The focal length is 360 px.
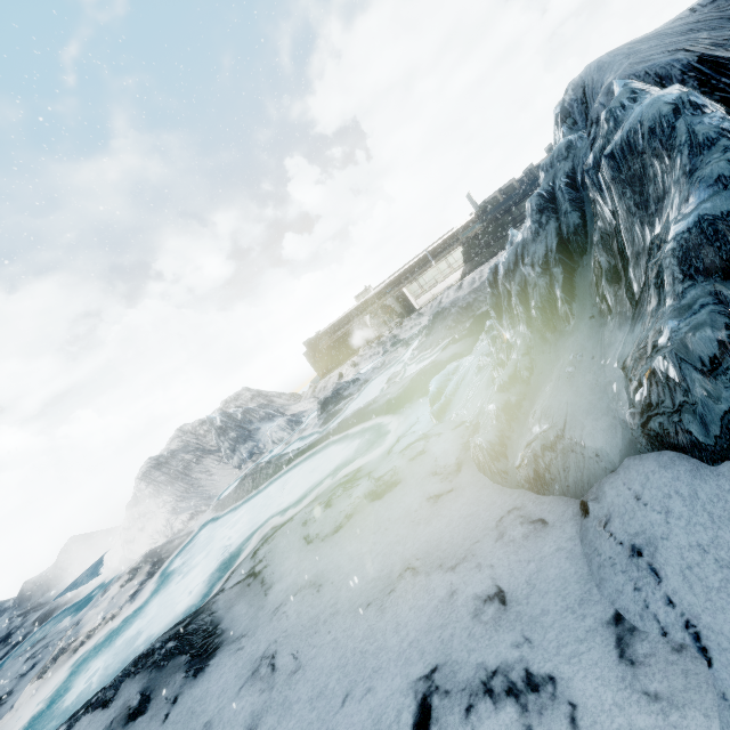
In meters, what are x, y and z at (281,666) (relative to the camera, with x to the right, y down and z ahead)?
(-1.39, 5.01, 6.06)

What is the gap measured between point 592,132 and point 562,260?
1.85 meters

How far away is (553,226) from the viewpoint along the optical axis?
254 inches

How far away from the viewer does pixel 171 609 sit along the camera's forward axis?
44.1ft

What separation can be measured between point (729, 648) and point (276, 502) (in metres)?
15.8

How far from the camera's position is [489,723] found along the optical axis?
3412 mm

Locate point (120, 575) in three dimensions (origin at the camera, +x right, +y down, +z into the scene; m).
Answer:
(-15.19, 13.06, 22.66)

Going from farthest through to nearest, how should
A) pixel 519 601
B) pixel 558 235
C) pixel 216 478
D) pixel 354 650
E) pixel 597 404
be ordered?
pixel 216 478
pixel 558 235
pixel 354 650
pixel 597 404
pixel 519 601

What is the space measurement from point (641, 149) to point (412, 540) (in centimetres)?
680

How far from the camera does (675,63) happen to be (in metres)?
4.89

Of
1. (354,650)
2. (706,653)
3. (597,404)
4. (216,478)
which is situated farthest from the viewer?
(216,478)

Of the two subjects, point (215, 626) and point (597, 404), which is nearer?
point (597, 404)

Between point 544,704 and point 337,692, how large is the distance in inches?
117

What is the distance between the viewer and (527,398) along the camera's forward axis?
6398mm

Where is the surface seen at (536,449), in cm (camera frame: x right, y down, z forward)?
(267, 132, 567)

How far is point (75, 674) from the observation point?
13.7m

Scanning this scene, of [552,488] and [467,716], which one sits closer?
[467,716]

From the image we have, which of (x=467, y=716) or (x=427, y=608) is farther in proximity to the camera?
(x=427, y=608)

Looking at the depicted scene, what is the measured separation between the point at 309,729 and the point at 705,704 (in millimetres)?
4467

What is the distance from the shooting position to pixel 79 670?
13867 millimetres

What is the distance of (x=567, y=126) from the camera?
707 centimetres

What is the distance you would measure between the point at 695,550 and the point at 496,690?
2330 mm

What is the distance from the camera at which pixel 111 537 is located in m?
45.9
